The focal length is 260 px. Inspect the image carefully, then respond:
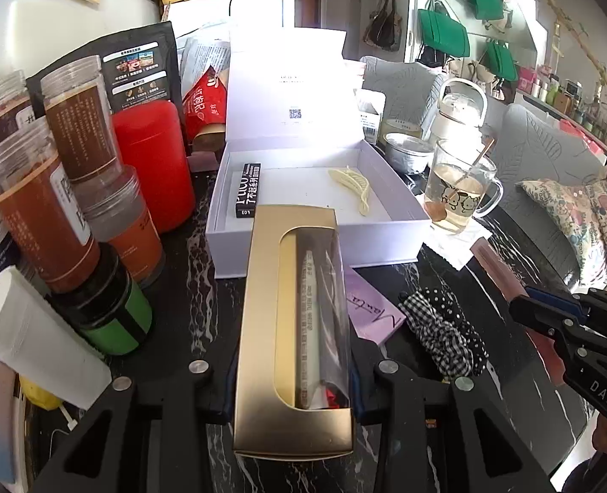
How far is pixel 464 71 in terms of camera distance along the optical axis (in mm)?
1596

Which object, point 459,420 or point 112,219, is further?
point 112,219

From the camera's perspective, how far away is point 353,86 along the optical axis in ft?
1.68

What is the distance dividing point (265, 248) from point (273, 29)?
1.605 ft

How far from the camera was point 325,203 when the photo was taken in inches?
13.73

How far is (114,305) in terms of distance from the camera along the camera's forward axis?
15.4cm

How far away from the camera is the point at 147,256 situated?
227 mm

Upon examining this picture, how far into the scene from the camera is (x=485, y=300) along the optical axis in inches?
9.56

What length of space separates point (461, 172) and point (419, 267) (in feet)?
0.40

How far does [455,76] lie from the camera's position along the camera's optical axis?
1.59 metres

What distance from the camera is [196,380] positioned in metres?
0.07

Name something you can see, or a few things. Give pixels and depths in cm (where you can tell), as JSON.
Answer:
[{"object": "black-and-white checked fabric scrunchie", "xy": [445, 336], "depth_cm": 18.3}, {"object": "clear window", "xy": [292, 336]}, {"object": "black white-veined marble counter", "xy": [189, 268], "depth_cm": 26.1}]

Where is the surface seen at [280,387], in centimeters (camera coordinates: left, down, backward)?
(0.7, 4.2, -7.0)

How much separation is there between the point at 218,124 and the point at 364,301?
0.34m

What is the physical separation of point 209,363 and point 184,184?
272mm

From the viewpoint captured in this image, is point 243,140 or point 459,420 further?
point 243,140

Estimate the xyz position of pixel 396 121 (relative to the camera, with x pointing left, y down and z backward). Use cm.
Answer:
(-23.0, -30.2, -55.6)

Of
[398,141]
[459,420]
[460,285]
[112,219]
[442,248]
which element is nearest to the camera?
[459,420]
